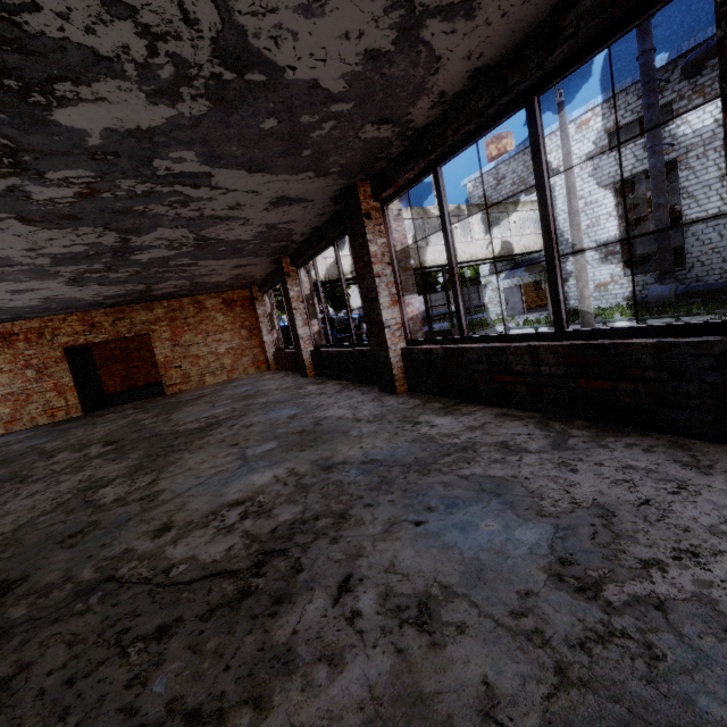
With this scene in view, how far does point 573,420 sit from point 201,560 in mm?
3146

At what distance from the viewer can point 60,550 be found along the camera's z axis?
2.77 meters

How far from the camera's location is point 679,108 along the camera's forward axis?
1666 cm

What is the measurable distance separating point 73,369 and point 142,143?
11425 millimetres

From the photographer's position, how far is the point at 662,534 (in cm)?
172

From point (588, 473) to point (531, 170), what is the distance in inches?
1052

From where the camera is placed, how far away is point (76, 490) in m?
4.14

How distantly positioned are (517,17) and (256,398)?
723 centimetres

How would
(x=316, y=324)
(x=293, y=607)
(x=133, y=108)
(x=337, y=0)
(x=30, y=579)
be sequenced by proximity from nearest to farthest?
1. (x=293, y=607)
2. (x=337, y=0)
3. (x=30, y=579)
4. (x=133, y=108)
5. (x=316, y=324)

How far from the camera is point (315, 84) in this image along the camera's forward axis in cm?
297

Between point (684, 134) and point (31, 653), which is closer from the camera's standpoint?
point (31, 653)

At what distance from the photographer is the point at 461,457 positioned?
2.98 metres

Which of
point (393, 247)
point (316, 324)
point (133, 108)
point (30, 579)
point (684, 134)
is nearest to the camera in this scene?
point (30, 579)

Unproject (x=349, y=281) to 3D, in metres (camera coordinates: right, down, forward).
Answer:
(-0.72, -4.17, 18.39)

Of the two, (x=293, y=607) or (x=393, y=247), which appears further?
(x=393, y=247)

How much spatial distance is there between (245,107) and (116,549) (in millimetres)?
3626

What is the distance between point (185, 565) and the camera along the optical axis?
2.25m

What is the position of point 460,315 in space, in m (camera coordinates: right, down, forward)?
(1.19, -0.59, 4.45)

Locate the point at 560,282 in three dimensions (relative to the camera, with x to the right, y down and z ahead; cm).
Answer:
(177, -73, 327)

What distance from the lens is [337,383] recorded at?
783cm

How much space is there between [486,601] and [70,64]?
3.84 m

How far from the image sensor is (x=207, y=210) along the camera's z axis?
5219 millimetres

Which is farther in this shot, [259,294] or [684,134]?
[684,134]
